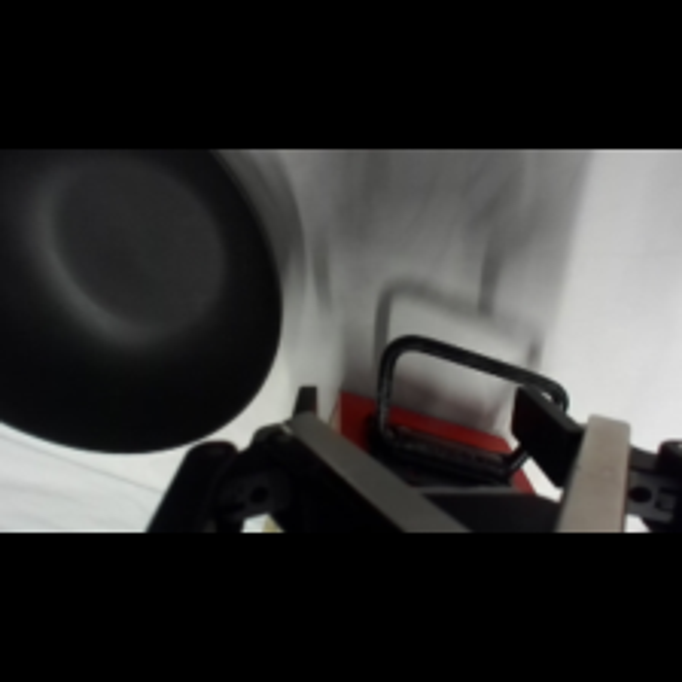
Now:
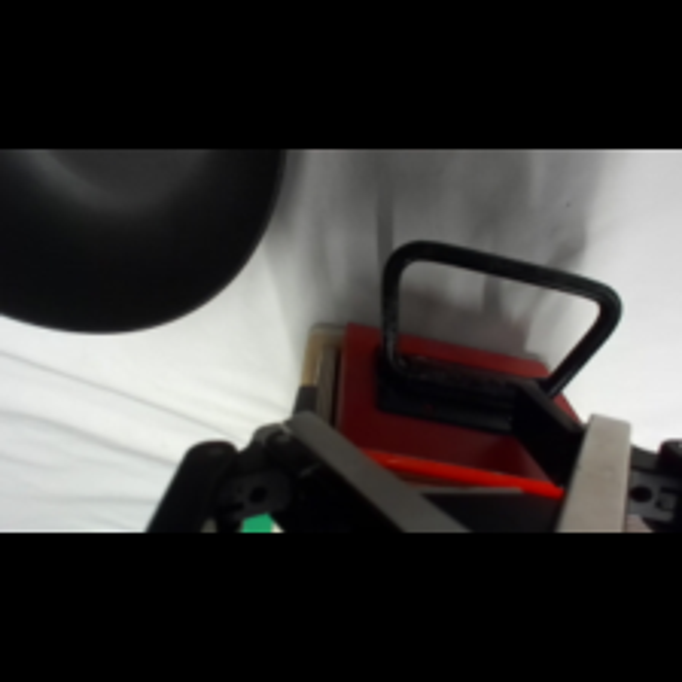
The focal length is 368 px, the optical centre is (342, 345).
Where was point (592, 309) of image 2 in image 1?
hidden
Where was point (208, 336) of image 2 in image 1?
hidden
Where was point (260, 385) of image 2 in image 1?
hidden
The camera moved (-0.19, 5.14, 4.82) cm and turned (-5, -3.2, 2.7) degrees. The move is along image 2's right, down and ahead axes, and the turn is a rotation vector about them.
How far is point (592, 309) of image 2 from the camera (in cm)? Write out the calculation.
Match in image 1: hidden, so can't triangulate
Estimated depth ≈ 20.6 cm
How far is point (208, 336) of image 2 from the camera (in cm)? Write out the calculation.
Match in image 1: hidden, so can't triangulate
Estimated depth ≈ 22.9 cm
